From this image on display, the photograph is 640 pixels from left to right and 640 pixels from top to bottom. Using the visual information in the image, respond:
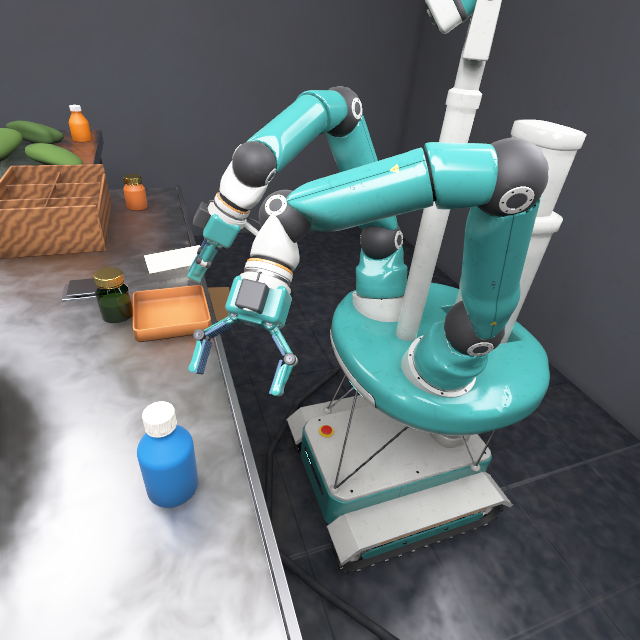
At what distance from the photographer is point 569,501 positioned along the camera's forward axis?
1.410 metres

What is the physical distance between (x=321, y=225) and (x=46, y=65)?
2.345m

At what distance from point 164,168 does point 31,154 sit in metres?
1.303

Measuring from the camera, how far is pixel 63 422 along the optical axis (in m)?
0.583

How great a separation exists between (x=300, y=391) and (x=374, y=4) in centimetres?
225.0

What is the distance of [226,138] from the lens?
2.568 metres

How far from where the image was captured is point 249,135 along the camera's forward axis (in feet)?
8.538

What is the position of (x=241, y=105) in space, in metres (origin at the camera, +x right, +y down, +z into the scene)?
(-0.462, -1.263, 2.493)

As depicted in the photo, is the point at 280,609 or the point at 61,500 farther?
the point at 61,500

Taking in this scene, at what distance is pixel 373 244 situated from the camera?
1.058m

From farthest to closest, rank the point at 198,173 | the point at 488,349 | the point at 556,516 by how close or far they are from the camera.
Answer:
the point at 198,173 > the point at 556,516 > the point at 488,349

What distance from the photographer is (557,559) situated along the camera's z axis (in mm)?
1248

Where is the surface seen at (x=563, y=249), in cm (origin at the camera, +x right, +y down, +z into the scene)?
(107.0, -31.0, 186.2)

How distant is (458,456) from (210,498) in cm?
94.3

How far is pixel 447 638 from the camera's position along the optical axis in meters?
1.063

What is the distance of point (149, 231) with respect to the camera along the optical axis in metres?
1.097

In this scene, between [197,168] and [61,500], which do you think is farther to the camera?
[197,168]

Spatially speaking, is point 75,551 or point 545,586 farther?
point 545,586

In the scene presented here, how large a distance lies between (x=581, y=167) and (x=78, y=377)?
193.6 centimetres

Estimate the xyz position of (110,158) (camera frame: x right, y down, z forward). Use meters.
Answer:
(-1.197, -0.922, 2.419)

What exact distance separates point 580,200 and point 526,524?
1.289 meters

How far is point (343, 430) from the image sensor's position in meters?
1.302

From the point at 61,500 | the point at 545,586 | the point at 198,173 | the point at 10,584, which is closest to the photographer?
the point at 10,584
